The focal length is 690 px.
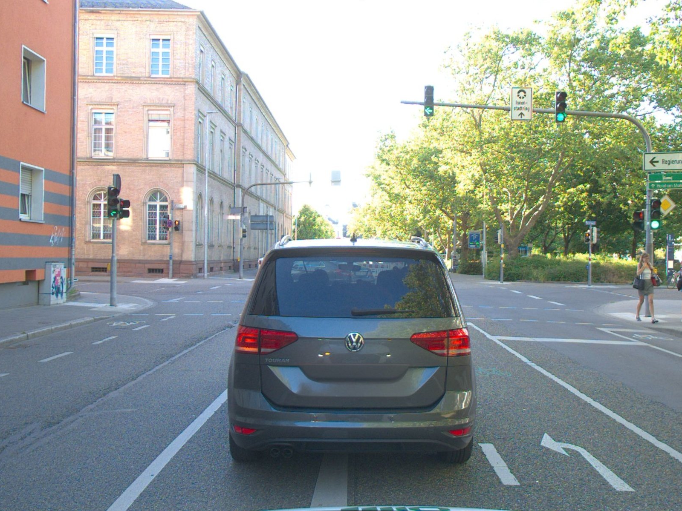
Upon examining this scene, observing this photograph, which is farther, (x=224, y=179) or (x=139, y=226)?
(x=224, y=179)

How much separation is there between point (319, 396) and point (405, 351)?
24.1 inches

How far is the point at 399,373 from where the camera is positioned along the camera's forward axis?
431 cm

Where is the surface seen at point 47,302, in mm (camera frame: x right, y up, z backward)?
(-7820, -1183, -18537)

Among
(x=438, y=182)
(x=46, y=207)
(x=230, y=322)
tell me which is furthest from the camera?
(x=438, y=182)

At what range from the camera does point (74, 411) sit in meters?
6.85

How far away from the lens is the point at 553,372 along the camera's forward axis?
30.3 feet

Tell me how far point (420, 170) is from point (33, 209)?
43.3 metres

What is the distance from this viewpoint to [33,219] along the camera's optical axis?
18.3 m

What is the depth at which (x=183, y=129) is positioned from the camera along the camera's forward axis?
37.0 meters

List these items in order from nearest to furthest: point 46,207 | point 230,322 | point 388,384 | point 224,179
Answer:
point 388,384, point 230,322, point 46,207, point 224,179

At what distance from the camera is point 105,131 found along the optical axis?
37393 millimetres

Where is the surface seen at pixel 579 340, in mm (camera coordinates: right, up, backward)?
(4566, -1554, -13075)

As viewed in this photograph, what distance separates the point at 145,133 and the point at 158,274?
23.6 ft

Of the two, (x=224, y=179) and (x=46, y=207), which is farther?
(x=224, y=179)

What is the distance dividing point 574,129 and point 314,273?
39525 millimetres

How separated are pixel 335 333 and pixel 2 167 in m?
14.3

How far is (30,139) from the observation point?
1745cm

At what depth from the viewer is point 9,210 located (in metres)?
16.5

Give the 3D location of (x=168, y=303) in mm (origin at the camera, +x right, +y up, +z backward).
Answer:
(-5100, -1365, -20469)

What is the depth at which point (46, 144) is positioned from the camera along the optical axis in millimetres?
18373

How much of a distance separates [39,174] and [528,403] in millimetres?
15341

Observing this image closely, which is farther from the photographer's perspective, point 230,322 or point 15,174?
point 15,174
